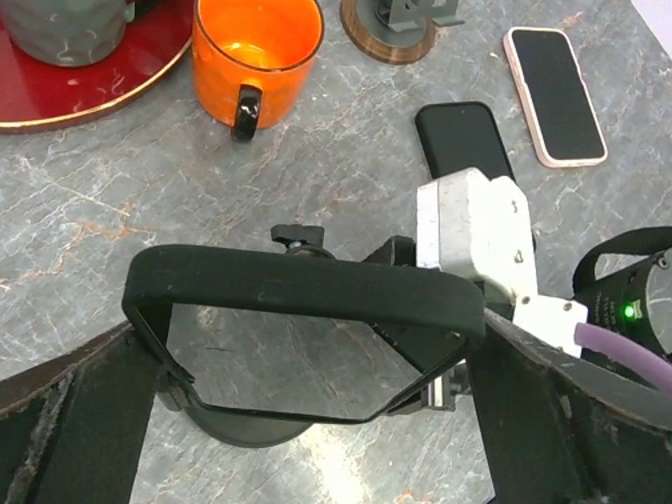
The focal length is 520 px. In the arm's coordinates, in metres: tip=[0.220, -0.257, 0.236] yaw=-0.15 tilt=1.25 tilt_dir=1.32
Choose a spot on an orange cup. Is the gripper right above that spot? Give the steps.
Orange cup: pixel (258, 16)
Spot straight below the gripper: (315, 323)
Error right in the image ≈ 0.002 m
Error up in the image ≈ 0.274 m
Image right, in the arm's axes = (cos(yaw), sin(yaw)) = (cos(-0.15), sin(-0.15)) = (0.989, -0.149)
Image up, in the arm's axes = (-sin(yaw), cos(yaw)) = (0.149, 0.989)
Move = error right · image right + error up · image up = 0.002 · (0.989, -0.149) + 0.274 · (0.149, 0.989) = (0.043, 0.271) m
Target = tip + move = (0.220, -0.257) + (0.043, 0.271) = (0.263, 0.014) m
Length of the move = √(0.043² + 0.271²) = 0.274 m
Lined up (within 0.02 m)? 0.274 ≥ 0.02, so no
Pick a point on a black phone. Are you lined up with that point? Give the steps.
Black phone: pixel (460, 135)
Spot straight below the gripper: (315, 323)
Error right in the image ≈ 0.190 m
Error up in the image ≈ 0.224 m
Image right, in the arm's axes = (cos(yaw), sin(yaw)) = (cos(-0.15), sin(-0.15)) = (0.989, -0.149)
Image up, in the arm's axes = (-sin(yaw), cos(yaw)) = (0.149, 0.989)
Move = error right · image right + error up · image up = 0.190 · (0.989, -0.149) + 0.224 · (0.149, 0.989) = (0.221, 0.193) m
Target = tip + move = (0.220, -0.257) + (0.221, 0.193) = (0.441, -0.064) m
Length of the move = √(0.221² + 0.193²) = 0.293 m
Lined up (within 0.02 m)? 0.293 ≥ 0.02, so no
